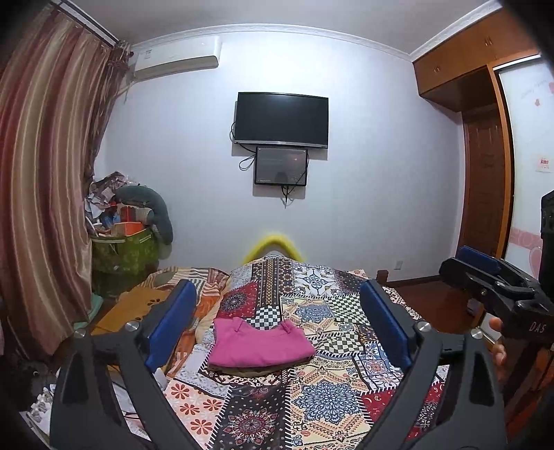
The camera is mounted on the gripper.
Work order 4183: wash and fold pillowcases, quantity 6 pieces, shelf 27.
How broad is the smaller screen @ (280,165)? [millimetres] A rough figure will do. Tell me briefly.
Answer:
The smaller screen @ (280,165) is approximately 391 mm in width.
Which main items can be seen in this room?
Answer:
Screens, air conditioner, curtain, patterned bedding, pink cloth, wooden cabinets
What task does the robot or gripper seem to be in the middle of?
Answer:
Probably handling or folding pink cloth
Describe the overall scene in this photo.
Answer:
The photo shows a room with a colourful patchwork-patterned cover spread out and a folded pink cloth lying on it. Two dark screens hang one above the other on a white wall, with an air conditioner to the upper left and a striped curtain at the left side. Black gripper arms with blue parts reach in from the bottom, and wooden cabinets and a door stand on the right.
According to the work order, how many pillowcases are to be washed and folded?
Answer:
The work order calls for 6 pieces.
